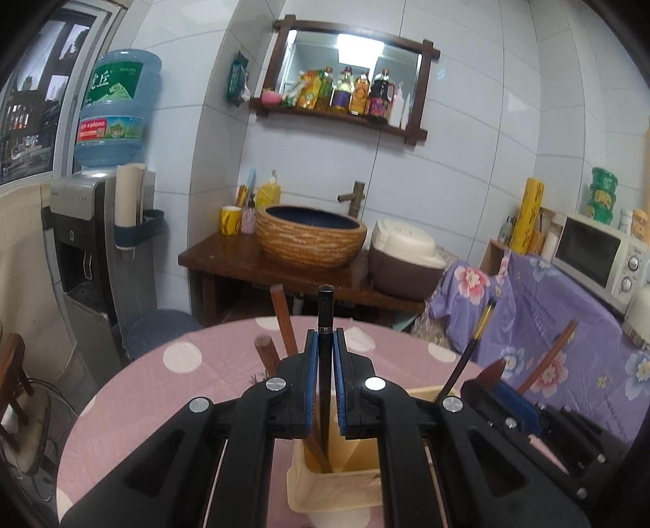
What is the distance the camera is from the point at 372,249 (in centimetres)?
71.3

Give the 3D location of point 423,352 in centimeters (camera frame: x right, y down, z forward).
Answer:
(20.7, 17.0, 48.3)

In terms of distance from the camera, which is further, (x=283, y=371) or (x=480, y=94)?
(x=480, y=94)

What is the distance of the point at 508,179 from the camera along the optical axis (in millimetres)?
957

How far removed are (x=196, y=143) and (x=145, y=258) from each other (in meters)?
0.434

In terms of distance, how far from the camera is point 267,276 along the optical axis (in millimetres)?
703

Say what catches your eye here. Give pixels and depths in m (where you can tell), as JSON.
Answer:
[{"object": "black chopstick", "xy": [325, 325], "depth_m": 0.114}, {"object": "water dispenser", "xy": [87, 260]}, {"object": "utensil holder", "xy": [337, 485], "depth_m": 0.125}]

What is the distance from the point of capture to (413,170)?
3.265 feet

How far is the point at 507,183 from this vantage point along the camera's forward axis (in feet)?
3.173

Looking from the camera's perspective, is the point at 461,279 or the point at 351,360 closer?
the point at 351,360

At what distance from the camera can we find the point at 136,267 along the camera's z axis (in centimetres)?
67.1

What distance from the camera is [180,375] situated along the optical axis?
0.310 m

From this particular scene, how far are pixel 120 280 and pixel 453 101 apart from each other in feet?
4.949

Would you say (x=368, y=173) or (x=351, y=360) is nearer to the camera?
(x=351, y=360)

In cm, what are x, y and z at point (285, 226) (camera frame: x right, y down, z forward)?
(-11.3, -13.0, 68.9)

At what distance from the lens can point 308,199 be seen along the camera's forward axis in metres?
1.070

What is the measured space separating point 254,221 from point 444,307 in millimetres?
771

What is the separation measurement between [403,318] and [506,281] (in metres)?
0.543
